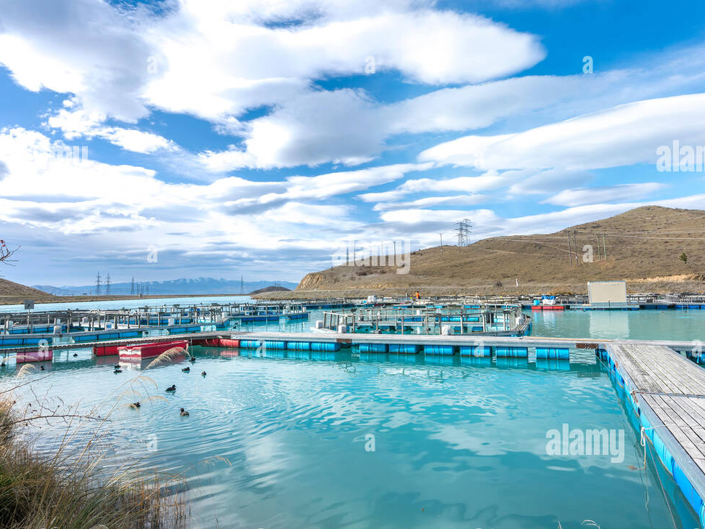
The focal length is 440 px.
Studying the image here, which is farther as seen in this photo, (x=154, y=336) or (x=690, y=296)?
(x=690, y=296)

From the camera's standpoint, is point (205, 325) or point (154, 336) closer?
point (154, 336)

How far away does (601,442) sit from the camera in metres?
8.99

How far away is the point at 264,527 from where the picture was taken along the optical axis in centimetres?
597

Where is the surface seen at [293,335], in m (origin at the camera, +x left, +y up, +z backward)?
(3.17, -3.93, -24.16)

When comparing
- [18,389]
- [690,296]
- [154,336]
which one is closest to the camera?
[18,389]

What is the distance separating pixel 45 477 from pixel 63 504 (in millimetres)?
629

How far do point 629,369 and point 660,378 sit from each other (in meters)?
1.23

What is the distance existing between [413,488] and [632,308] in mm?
46405

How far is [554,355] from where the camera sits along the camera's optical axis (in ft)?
60.8

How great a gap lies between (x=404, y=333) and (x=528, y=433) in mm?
17428

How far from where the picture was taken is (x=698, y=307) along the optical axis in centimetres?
4324

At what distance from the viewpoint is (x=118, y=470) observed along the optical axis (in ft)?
24.0

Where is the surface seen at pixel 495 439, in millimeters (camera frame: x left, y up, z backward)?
(-3108, -3803, -9279)

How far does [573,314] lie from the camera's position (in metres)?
41.6

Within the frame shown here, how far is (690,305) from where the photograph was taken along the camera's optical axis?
43504 mm

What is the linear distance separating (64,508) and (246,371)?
44.4 ft

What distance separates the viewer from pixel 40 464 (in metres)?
5.80

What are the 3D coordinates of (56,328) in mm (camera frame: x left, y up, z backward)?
(17741, -3915, -27253)

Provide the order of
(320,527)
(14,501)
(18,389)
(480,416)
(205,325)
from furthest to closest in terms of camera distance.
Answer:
(205,325) → (18,389) → (480,416) → (320,527) → (14,501)

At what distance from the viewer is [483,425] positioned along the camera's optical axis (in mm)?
10253

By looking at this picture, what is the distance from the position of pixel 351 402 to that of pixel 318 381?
11.3 feet
